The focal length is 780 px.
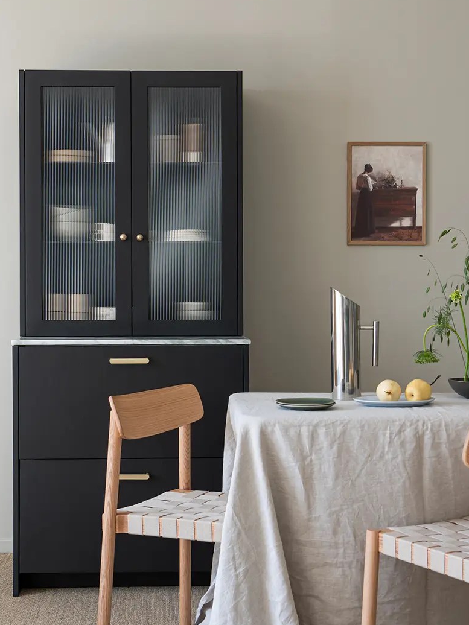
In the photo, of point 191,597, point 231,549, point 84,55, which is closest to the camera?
point 231,549

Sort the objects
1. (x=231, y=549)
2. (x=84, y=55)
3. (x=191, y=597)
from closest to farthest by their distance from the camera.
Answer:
(x=231, y=549) < (x=191, y=597) < (x=84, y=55)

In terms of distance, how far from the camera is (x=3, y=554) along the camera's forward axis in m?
3.17

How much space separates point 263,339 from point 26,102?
1289 mm

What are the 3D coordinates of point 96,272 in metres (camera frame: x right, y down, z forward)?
(-0.50, -0.14, 2.84)

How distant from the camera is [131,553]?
8.97ft

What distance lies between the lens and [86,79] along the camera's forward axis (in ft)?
9.29

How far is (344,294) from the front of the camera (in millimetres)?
3268

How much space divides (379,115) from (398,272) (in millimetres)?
648

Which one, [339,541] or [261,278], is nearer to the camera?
[339,541]

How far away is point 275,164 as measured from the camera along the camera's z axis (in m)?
3.22

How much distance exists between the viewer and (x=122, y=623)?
2451 mm

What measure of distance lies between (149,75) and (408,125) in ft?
3.60

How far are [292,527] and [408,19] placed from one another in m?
2.23

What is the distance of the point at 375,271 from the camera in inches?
128

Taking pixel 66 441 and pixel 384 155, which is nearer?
pixel 66 441

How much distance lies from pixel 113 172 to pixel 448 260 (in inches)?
55.8

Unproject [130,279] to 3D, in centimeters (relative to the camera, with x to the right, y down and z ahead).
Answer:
(-38, -12, 284)

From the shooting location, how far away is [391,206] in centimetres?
323

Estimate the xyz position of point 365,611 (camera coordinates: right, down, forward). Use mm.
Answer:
(317, 725, 1878)

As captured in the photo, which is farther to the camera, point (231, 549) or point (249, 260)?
point (249, 260)

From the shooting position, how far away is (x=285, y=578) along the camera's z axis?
1.88 meters

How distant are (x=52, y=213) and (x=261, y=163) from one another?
89 cm
